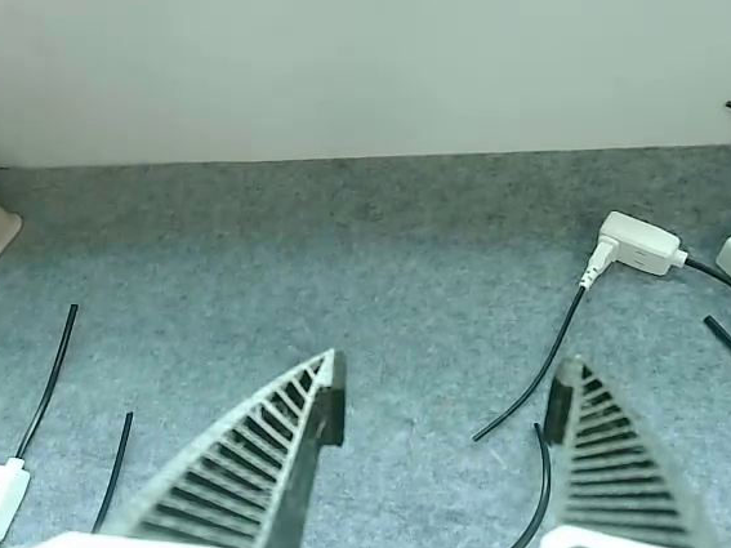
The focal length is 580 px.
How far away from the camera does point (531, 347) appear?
0.395 meters

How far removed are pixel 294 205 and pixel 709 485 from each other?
37.6 cm

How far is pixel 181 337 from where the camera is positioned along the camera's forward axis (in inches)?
18.94

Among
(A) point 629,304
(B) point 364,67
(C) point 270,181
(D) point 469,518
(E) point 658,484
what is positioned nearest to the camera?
(E) point 658,484

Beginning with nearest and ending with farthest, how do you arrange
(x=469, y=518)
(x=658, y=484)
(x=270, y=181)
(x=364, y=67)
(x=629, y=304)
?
(x=658, y=484) < (x=469, y=518) < (x=629, y=304) < (x=364, y=67) < (x=270, y=181)

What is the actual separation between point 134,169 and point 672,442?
54.4cm

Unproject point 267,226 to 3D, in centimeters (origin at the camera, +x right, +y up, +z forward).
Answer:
(-8.7, 4.3, 52.2)

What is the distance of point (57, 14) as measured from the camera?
1.552 ft

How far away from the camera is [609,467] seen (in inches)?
3.74

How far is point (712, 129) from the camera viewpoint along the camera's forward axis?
430mm

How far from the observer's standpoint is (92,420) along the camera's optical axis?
462 mm

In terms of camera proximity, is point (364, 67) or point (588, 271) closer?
point (588, 271)

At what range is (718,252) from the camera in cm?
39.3

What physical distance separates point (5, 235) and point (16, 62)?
0.574ft

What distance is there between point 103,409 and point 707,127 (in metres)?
0.510

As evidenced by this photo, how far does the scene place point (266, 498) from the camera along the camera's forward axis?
96mm

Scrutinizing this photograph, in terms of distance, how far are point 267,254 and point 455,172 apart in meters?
0.177

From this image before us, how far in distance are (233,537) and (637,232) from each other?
0.367 meters

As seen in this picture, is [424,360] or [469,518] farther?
[424,360]

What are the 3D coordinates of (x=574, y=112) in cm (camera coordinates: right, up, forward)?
(16.2, 12.5, 44.4)

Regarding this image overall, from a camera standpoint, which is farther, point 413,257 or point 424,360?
point 413,257

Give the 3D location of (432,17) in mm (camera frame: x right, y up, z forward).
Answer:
(47, 180, 404)

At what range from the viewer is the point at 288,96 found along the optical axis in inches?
19.42
